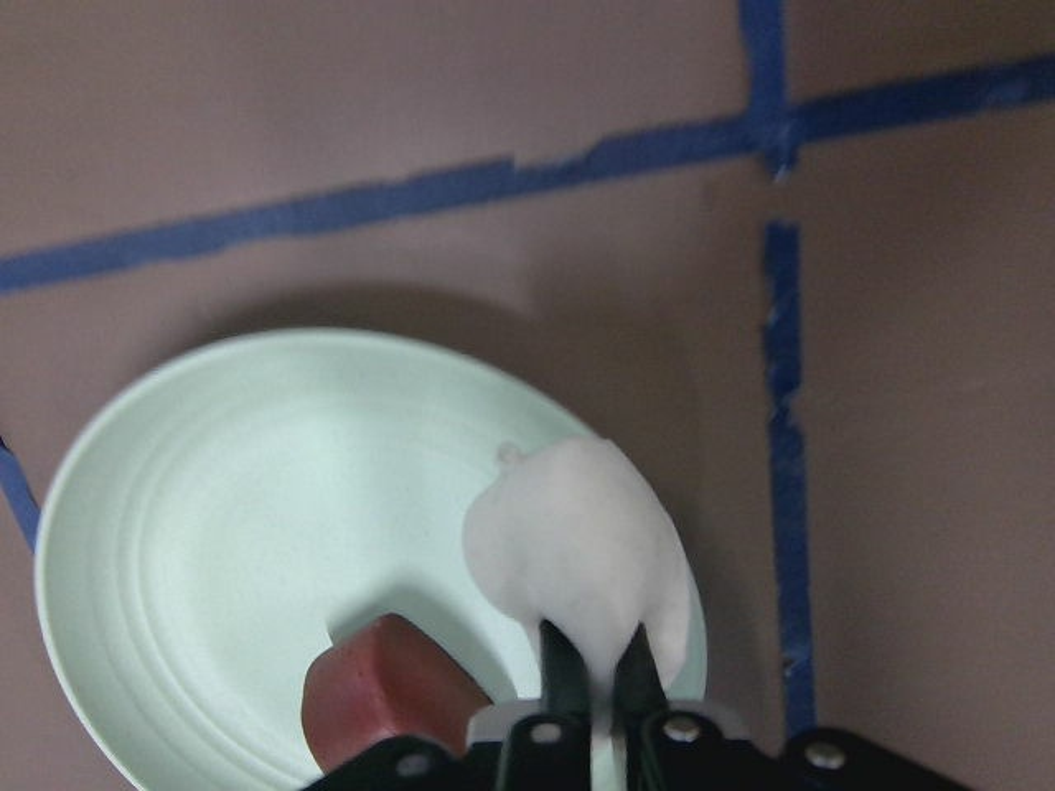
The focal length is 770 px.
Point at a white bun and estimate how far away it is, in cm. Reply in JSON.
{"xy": [569, 546], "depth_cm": 15.6}
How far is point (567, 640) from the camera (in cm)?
14.3
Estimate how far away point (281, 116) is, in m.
0.192
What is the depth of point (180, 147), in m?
0.197
